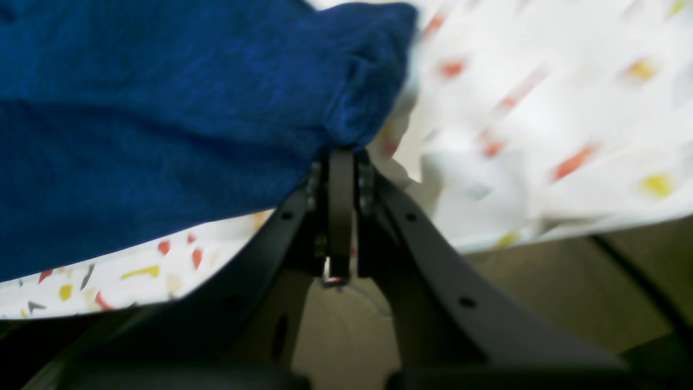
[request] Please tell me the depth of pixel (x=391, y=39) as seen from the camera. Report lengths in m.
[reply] Pixel (x=391, y=39) sits about 0.107 meters away.
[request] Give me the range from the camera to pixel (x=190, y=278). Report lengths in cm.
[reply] Somewhere near 15.9 centimeters.
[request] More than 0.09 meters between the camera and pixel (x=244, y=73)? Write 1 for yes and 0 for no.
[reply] 1
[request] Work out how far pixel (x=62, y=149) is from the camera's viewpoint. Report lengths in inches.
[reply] Close to 5.7 inches.
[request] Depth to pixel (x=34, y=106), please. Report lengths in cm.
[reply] I'd estimate 14.1 centimeters.
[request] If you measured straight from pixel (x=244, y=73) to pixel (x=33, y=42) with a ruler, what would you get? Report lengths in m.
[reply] 0.105 meters or so.
